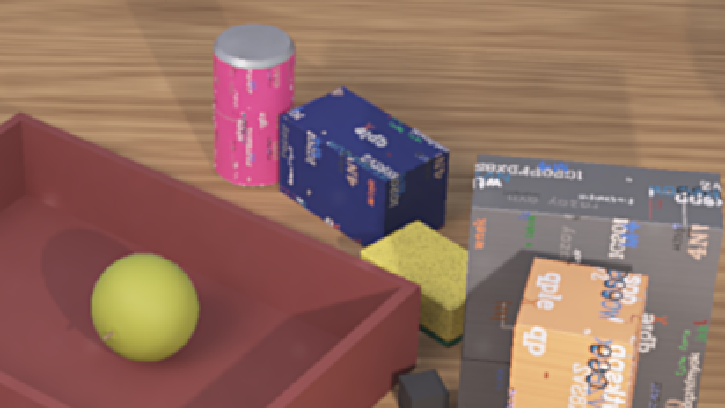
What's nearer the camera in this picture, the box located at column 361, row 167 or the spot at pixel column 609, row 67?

Looks like the box located at column 361, row 167.

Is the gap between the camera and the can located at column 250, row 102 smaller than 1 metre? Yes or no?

No.

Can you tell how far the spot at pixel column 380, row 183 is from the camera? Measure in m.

Its depth is about 1.64 metres.

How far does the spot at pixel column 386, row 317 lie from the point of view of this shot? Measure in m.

It's 1.50 metres away.

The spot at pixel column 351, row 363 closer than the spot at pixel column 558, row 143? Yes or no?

Yes.

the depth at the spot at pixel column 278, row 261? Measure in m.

Approximately 1.59 metres.

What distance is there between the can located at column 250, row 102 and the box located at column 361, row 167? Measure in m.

approx 0.11 metres

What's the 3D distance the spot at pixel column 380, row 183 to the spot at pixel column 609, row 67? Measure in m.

Around 0.37 metres.

